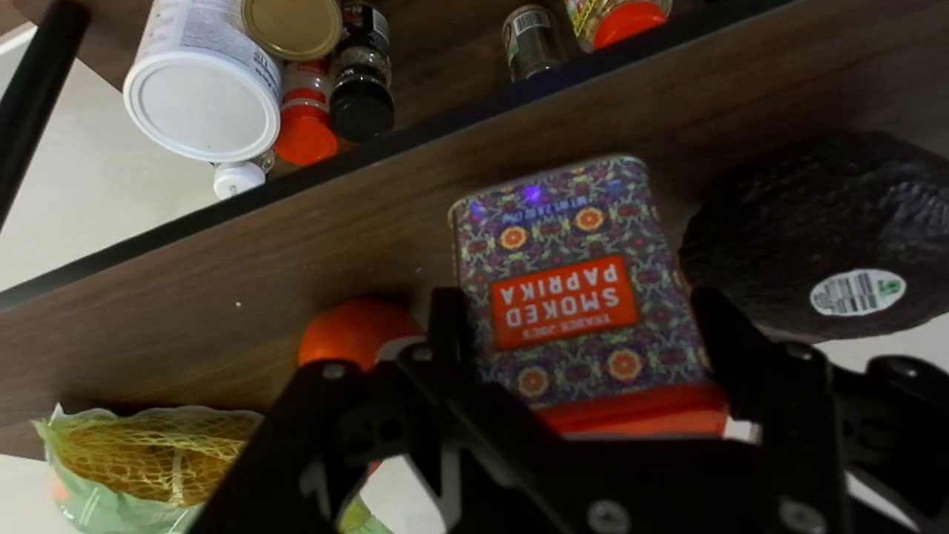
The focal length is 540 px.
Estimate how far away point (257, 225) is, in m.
0.203
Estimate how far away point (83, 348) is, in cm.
26.2
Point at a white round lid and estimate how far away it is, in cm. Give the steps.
Position in the image: (239, 176)
Opposite edges: (213, 185), (259, 167)
Span in pixels = sqrt((259 - 213)^2 + (185 - 167)^2) = 49 px
Actual span: about 4.0 cm
Distance = focal length * actual span / span in pixels = 540 * 4.0 / 49 = 44.1 cm
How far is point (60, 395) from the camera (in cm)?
30.1
